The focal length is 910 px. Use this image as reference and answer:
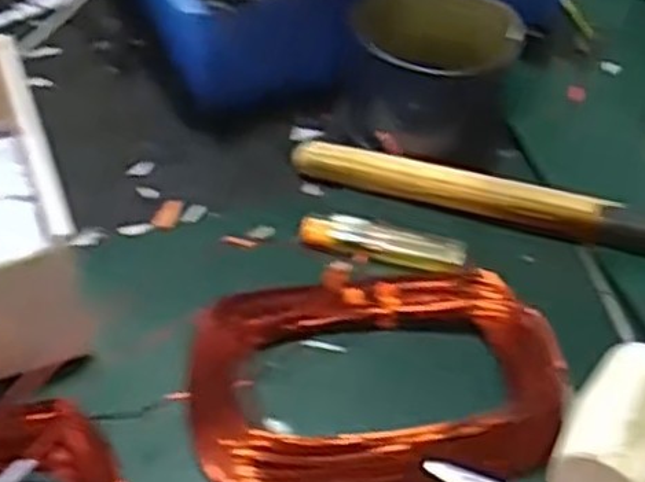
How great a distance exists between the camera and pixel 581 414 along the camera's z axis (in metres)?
0.397

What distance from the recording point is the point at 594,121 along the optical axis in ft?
1.995

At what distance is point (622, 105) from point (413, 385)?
0.892ft

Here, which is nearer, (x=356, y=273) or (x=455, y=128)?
(x=356, y=273)

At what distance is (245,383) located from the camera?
437mm

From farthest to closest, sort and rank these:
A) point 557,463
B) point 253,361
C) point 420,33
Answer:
point 420,33
point 253,361
point 557,463

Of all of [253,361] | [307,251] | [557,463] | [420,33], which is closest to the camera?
[557,463]

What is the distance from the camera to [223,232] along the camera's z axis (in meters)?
0.522

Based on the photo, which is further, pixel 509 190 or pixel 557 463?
pixel 509 190

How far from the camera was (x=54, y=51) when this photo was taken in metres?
0.624

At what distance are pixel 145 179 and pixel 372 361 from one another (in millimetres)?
184

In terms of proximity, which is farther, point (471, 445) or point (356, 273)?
point (356, 273)

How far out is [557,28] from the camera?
0.672m

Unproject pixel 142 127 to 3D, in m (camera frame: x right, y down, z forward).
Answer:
(-0.114, -0.072, 0.575)

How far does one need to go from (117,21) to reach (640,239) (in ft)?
1.253

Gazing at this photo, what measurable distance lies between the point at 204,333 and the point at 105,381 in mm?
53

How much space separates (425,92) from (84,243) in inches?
8.48

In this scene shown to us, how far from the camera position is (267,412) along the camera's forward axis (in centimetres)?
43.3

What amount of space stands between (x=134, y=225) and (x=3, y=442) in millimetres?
159

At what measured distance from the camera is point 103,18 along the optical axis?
2.113 feet

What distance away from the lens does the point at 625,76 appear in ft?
2.064

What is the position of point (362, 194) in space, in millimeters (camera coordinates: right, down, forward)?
(24, -28, 542)

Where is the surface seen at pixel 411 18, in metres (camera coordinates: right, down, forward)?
(0.055, -0.137, 0.562)
